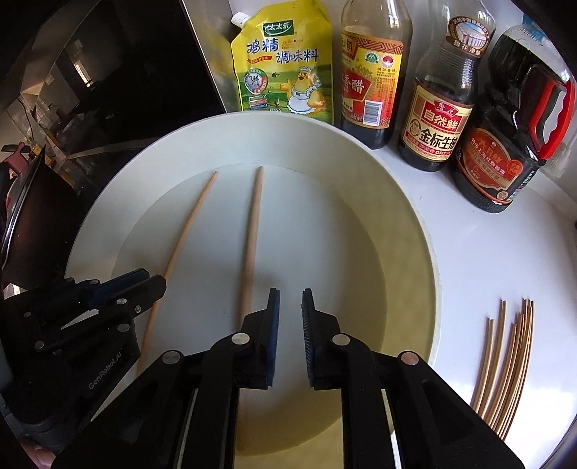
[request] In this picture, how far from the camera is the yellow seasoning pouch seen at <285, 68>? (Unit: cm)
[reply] 20.1
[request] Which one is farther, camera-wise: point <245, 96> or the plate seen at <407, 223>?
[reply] point <245, 96>
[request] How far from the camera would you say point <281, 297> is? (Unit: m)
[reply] 0.154
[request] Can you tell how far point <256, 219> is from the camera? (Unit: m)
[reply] 0.182
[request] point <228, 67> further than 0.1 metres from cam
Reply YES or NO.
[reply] YES
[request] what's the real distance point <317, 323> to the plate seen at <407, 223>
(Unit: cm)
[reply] 7.4
